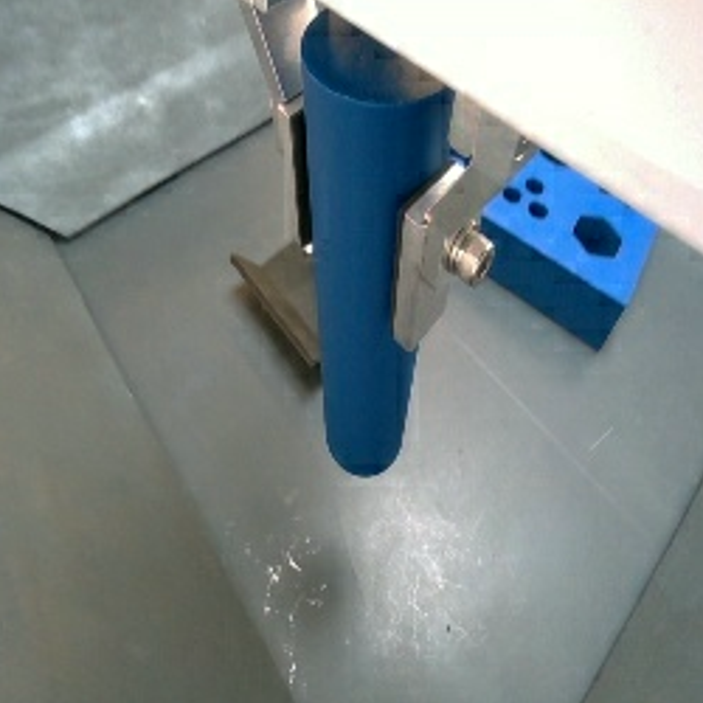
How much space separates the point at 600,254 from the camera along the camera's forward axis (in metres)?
0.423

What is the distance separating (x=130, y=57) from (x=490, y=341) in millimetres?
442

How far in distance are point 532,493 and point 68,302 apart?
41.4 cm

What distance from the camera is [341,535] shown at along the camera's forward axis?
0.325m

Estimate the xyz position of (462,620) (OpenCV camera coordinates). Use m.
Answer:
(0.076, 0.139, 0.302)

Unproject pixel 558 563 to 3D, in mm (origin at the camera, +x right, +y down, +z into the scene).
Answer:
(150, 116, 319)

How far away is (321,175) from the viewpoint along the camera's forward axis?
0.378 feet

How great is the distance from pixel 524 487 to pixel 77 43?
54.1 centimetres

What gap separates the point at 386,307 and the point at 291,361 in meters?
0.262

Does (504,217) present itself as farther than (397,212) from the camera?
Yes

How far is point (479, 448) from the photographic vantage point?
35.8cm

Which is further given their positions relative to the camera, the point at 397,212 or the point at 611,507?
the point at 611,507

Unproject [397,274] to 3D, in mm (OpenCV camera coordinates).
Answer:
(13, -16, 125)

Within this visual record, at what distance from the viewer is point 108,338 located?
0.399 meters

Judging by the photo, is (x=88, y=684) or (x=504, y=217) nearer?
(x=88, y=684)

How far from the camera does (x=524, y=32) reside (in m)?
0.062

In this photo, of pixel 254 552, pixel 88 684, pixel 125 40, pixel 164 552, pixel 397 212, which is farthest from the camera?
pixel 125 40

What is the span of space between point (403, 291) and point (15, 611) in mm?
227

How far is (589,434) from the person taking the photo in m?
0.365

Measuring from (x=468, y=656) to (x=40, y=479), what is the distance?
28.6 centimetres

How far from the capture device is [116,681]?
0.217 m

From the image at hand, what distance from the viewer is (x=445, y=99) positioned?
10.3 centimetres

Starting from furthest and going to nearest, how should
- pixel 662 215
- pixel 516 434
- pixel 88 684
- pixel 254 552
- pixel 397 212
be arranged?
pixel 516 434
pixel 254 552
pixel 88 684
pixel 397 212
pixel 662 215
